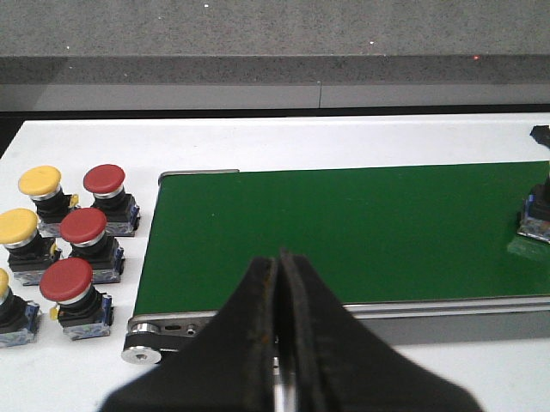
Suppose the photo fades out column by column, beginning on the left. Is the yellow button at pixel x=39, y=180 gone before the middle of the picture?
yes
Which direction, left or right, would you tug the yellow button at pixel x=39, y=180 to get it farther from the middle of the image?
left
